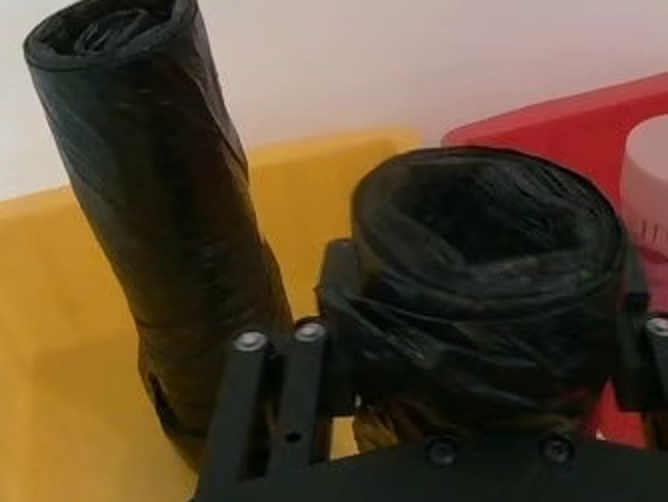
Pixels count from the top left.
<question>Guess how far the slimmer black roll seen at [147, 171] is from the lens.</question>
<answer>The depth of the slimmer black roll seen at [147, 171] is 19.7cm.</answer>
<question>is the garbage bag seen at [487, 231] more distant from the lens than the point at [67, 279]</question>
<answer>no</answer>
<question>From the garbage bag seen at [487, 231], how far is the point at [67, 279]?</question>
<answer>A string stretched from the garbage bag seen at [487, 231] to the point at [67, 279] would measure 22.6cm.</answer>
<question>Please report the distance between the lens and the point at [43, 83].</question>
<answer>The estimated depth of the point at [43, 83] from the camera is 18.6cm.</answer>
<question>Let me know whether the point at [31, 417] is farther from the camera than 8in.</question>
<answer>yes</answer>
